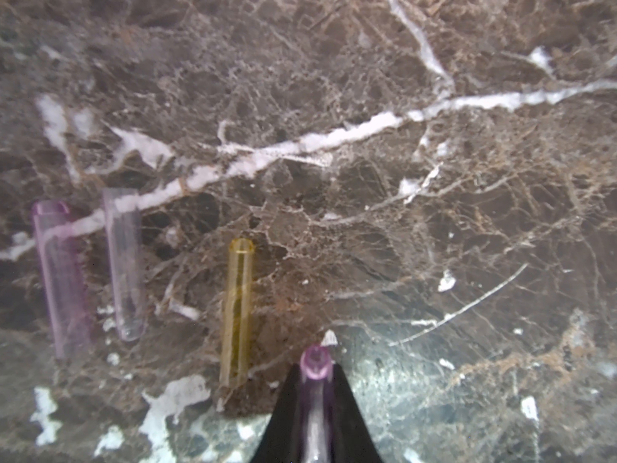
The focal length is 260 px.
EE-frame delta to the purple translucent cap at (315, 359):
0.0 inches to the right / 0.5 inches up / 0.1 inches back
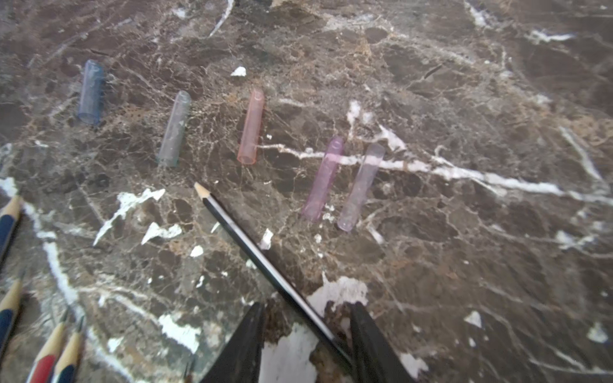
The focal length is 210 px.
EE-frame delta to the pencils at (265, 262):
0.8 inches to the left / 0.4 inches up / 0.8 inches forward
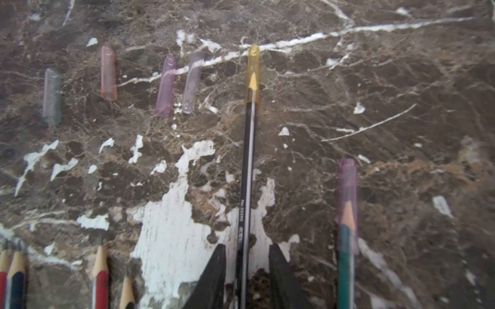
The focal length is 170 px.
EE-frame delta to the black pencil at (248, 160):
0.0 inches to the right / 1.4 inches up / 1.3 inches forward
